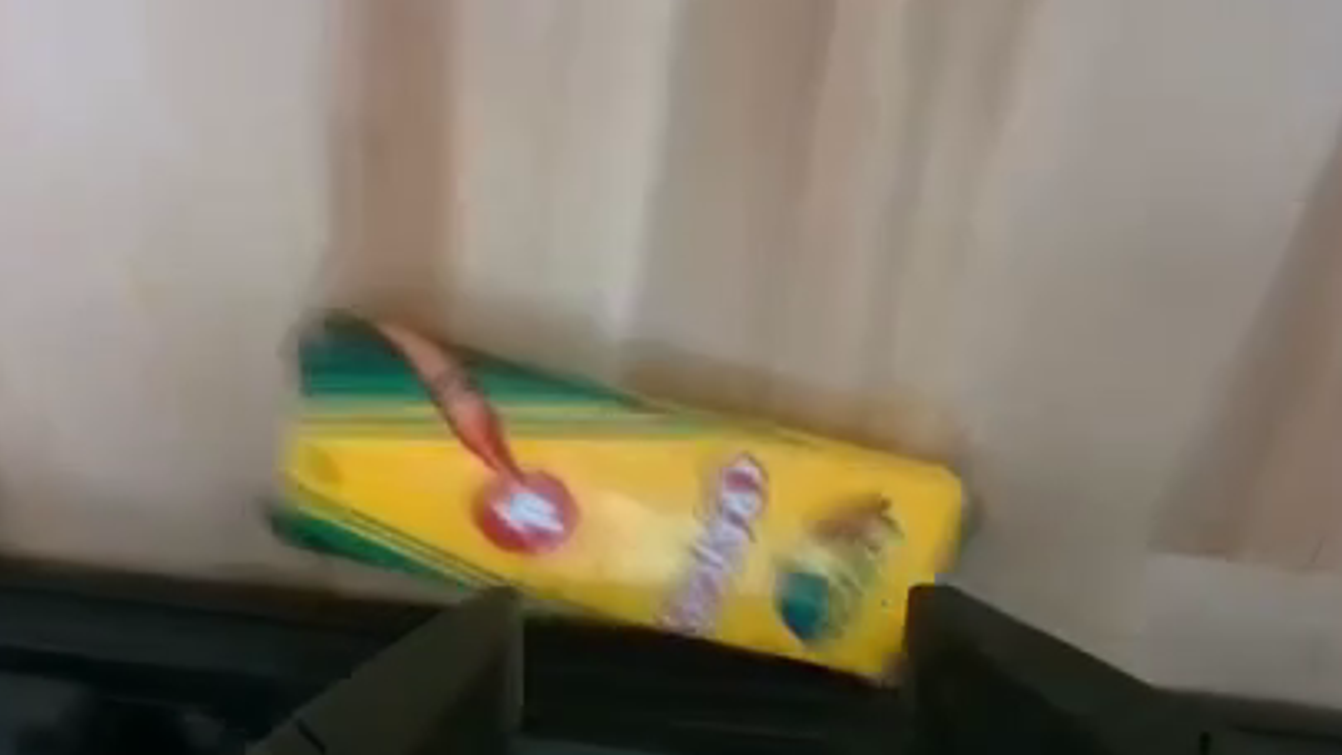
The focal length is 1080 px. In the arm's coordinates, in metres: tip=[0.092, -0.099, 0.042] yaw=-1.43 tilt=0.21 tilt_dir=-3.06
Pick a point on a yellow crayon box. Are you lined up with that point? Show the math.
Yellow crayon box: pixel (737, 531)
Where the gripper would land: (700, 361)
Error right in the picture ≈ 0.006 m
Error up in the picture ≈ -0.023 m
Picture right, in the arm's axes = (cos(yaw), sin(yaw)) = (cos(-1.43), sin(-1.43)) = (0.140, -0.990)
Picture up, in the arm's axes = (-sin(yaw), cos(yaw)) = (0.990, 0.140)
Move = error right · picture right + error up · picture up = 0.006 · (0.140, -0.990) + (-0.023) · (0.990, 0.140) = (-0.022, -0.009) m
New position = tip + move = (0.092, -0.099) + (-0.022, -0.009) = (0.070, -0.108) m
Distance to move = √((-0.022)² + (-0.009)²) = 0.024 m
Lined up (within 0.02 m)? 0.024 ≥ 0.02, so no
